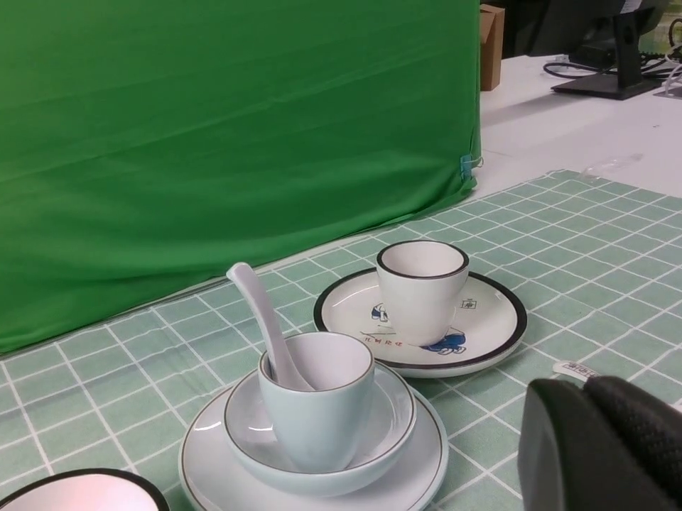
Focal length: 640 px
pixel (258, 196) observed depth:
70.7 centimeters
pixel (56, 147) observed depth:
56.3 centimeters
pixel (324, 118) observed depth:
72.5 centimeters
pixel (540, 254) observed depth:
73.6 centimeters
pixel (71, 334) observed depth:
60.8 centimeters
